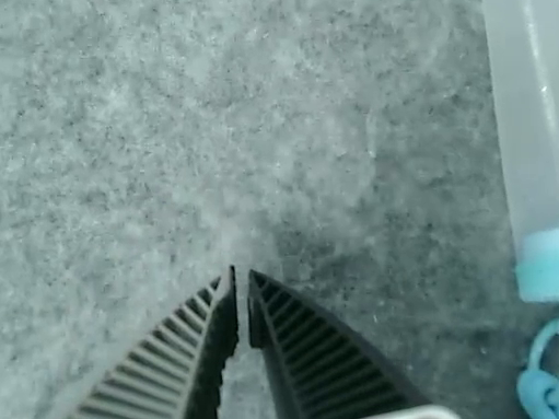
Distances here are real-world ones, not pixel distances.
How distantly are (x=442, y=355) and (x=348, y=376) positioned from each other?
0.201 ft

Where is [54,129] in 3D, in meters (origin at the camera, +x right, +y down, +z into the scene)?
(-0.075, -0.027, 0.168)

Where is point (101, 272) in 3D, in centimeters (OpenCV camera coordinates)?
(-5.6, 2.0, 15.6)

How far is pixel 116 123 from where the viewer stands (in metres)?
0.167

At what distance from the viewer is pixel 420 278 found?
0.145 meters

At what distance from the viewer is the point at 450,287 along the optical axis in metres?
0.144

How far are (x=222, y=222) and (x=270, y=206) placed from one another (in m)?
0.016

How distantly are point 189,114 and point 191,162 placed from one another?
0.017 metres

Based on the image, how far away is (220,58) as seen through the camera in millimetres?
169

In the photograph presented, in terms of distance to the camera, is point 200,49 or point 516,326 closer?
point 516,326

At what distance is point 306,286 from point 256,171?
4.0cm

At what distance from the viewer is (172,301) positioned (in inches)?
5.96

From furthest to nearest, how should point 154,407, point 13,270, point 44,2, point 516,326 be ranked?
point 44,2, point 13,270, point 516,326, point 154,407

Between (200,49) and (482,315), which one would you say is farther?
(200,49)

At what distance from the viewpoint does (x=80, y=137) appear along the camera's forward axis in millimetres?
167

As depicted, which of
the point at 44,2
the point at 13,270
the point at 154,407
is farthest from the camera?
the point at 44,2

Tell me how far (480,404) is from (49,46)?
0.181 m

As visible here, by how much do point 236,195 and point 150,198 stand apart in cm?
2.8

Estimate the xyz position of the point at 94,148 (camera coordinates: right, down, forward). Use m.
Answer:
(-0.061, -0.020, 0.165)

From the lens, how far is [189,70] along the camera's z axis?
16.9 centimetres

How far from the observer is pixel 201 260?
0.504ft

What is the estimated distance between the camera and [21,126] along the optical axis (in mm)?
169

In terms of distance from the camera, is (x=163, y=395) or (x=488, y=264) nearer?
(x=163, y=395)
